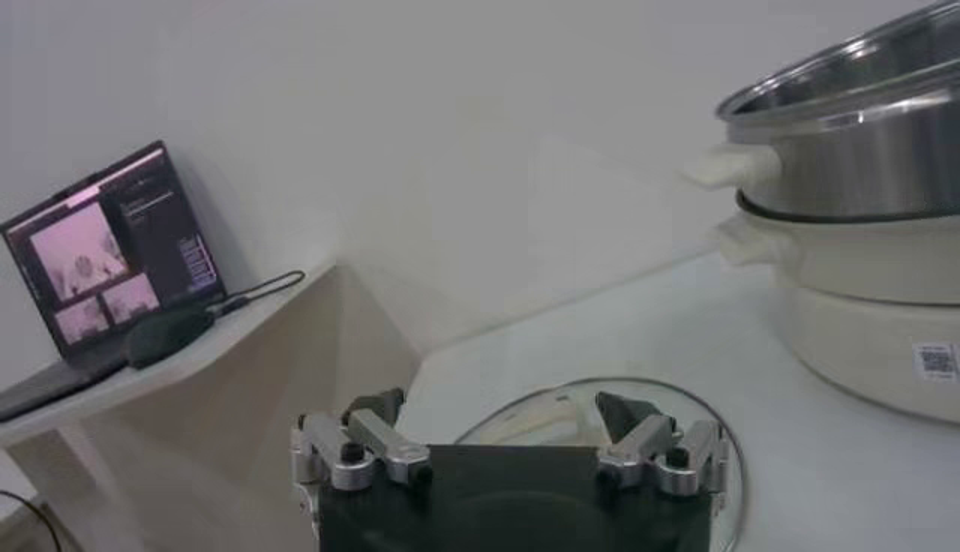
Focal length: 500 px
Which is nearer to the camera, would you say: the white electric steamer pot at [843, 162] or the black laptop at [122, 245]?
the white electric steamer pot
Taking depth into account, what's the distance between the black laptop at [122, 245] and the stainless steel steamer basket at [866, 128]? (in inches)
roughly 36.1 in
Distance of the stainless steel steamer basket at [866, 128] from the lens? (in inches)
roughly 9.9 in
